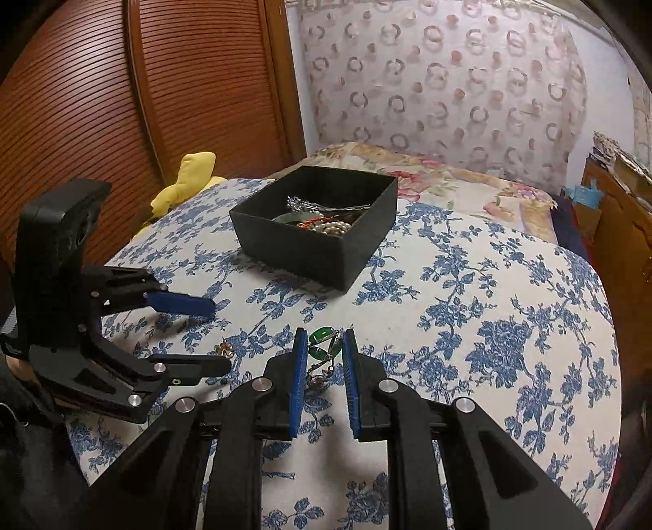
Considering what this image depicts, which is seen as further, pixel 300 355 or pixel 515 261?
pixel 515 261

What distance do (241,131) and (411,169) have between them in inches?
32.84

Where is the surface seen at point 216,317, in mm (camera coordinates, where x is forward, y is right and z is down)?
(207, -96, 38)

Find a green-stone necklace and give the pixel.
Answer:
(323, 341)

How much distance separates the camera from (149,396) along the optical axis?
96 mm

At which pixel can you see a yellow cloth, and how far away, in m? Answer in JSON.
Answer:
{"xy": [191, 175], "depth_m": 0.589}

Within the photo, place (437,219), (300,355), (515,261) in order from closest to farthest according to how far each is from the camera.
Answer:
(300,355)
(515,261)
(437,219)

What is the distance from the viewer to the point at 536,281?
18.7 centimetres

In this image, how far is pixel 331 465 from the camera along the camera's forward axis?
0.375 ft

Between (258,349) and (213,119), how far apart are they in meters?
1.04

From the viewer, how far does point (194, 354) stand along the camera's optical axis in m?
0.18

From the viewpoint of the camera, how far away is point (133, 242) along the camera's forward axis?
348 mm

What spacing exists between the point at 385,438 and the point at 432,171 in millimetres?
1275

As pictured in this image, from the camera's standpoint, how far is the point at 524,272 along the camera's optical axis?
198 millimetres

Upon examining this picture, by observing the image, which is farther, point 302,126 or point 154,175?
point 302,126

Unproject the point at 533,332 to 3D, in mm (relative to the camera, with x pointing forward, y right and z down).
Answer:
(151, 173, 47)

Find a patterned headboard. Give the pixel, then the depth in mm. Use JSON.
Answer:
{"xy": [439, 85], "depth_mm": 1300}

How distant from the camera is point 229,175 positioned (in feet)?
3.34

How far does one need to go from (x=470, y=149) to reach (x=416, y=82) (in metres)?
0.66

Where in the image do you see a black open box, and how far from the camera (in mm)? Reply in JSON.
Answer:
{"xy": [313, 240], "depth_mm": 188}

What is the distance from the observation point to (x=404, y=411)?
0.06 metres
